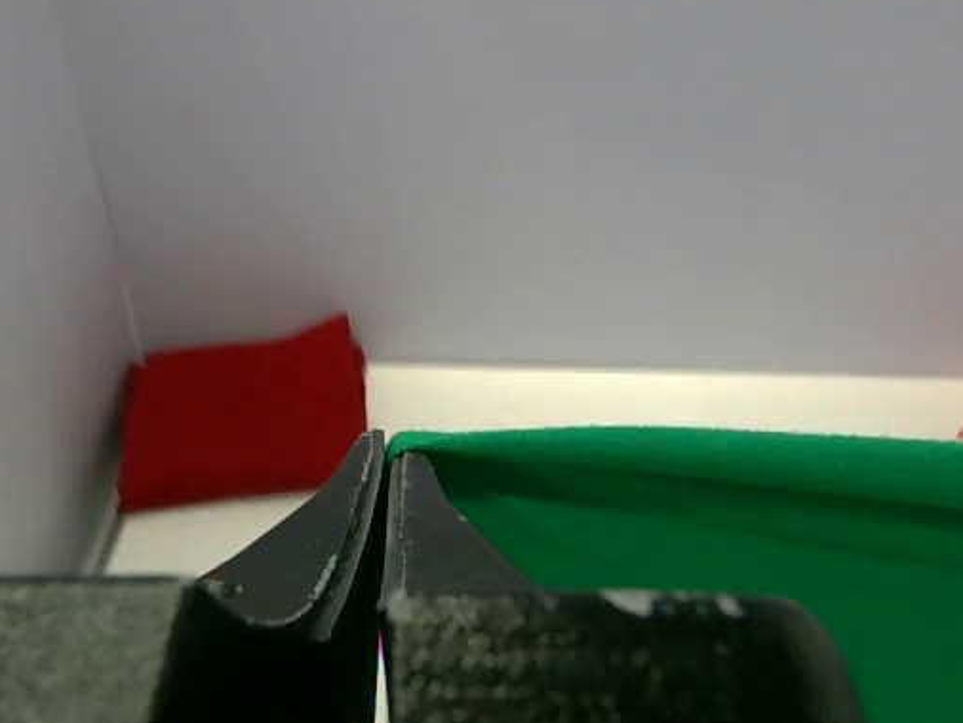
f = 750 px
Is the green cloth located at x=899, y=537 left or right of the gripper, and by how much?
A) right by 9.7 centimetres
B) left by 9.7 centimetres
A
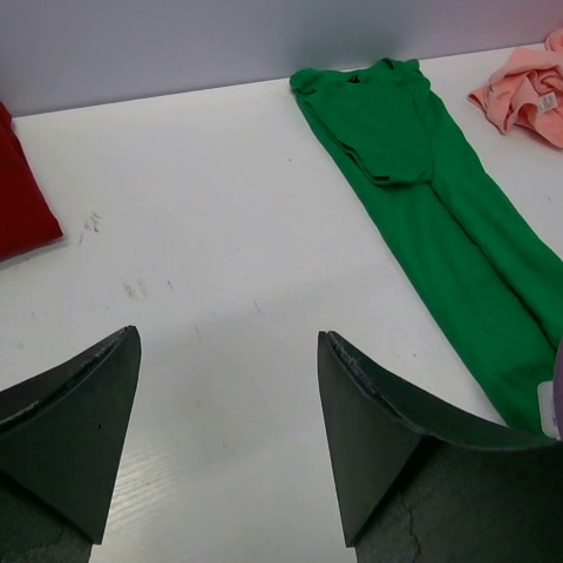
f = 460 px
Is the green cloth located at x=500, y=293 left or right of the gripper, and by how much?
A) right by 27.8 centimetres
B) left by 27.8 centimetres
A
